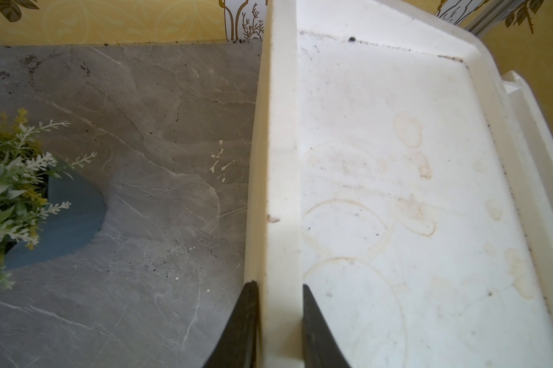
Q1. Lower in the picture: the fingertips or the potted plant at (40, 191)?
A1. the fingertips

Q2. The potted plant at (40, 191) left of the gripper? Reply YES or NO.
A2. YES

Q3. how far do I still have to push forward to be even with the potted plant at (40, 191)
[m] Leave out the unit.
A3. 0.107

